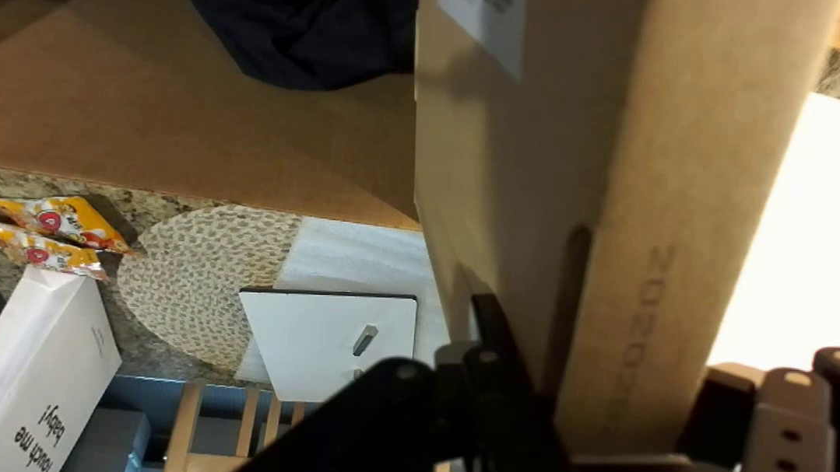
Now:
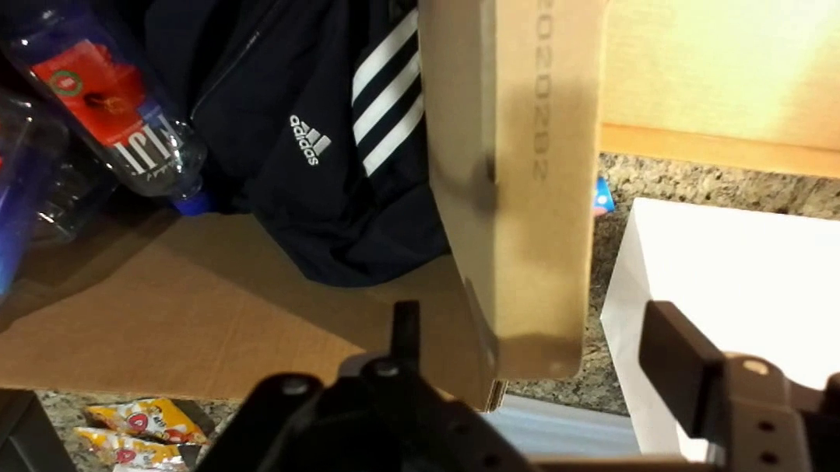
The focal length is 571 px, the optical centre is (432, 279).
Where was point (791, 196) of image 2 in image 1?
hidden
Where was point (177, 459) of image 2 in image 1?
[95, 266]
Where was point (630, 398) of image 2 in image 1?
hidden
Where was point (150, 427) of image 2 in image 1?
[64, 227]
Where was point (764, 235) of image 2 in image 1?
hidden
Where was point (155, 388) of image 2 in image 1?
[66, 169]
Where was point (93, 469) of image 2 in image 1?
[3, 269]
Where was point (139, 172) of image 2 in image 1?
out of view
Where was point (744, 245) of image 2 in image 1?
hidden
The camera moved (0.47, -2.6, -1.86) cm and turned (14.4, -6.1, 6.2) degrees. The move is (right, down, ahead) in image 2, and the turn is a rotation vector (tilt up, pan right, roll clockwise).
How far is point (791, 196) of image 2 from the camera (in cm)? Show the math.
Same point in image 1: hidden, so can't triangulate
Depth by eye: about 57.3 cm
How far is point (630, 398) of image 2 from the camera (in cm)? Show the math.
Same point in image 1: hidden, so can't triangulate
Depth by eye: about 49.2 cm
